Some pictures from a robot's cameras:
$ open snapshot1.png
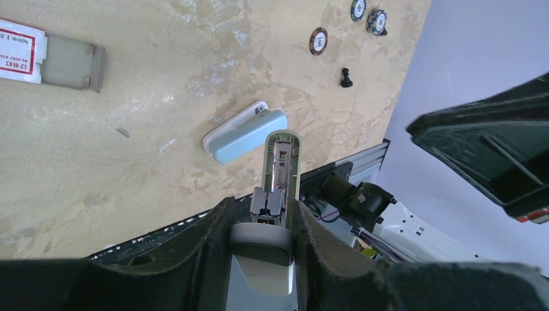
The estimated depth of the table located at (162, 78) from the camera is 28.0 centimeters.
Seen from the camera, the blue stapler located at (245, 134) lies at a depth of 33.8 centimeters.
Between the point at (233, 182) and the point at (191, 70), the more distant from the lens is the point at (233, 182).
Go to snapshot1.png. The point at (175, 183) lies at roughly 34.8 centimeters from the camera.
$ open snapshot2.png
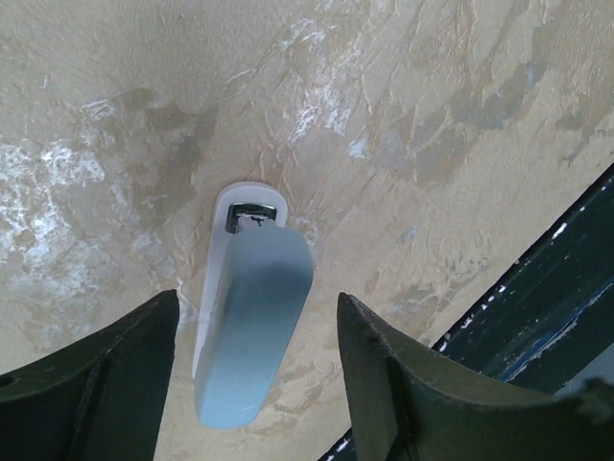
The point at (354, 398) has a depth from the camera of 11.2 centimeters.
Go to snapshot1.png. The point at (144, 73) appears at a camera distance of 26.6 centimeters.
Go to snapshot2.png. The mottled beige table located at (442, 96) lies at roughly 17.9 centimeters from the camera.
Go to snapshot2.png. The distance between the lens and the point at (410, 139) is 18.3 centimeters.
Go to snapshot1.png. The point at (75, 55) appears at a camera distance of 22.1 centimeters.
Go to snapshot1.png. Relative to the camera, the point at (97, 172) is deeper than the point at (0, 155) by 5.7 centimeters.
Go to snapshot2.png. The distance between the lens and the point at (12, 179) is 14.3 centimeters.
